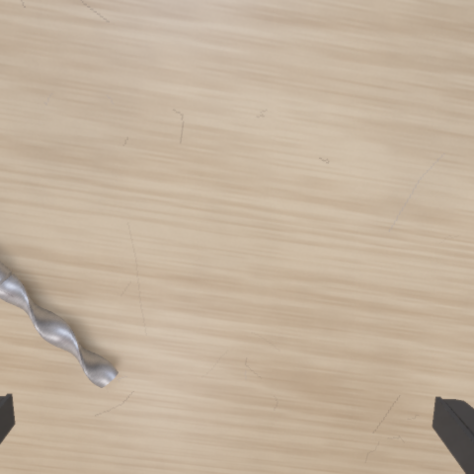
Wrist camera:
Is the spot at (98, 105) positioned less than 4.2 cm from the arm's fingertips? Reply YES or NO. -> NO
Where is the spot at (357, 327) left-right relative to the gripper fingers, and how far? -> right: 4.7 cm
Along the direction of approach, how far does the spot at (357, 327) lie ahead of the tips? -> approx. 6.0 cm
